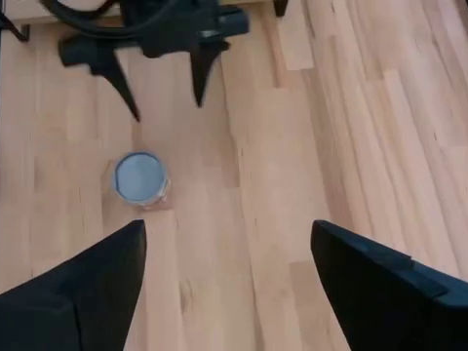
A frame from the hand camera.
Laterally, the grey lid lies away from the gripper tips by 85 millimeters left.
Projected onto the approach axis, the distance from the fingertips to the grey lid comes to 252 millimeters.
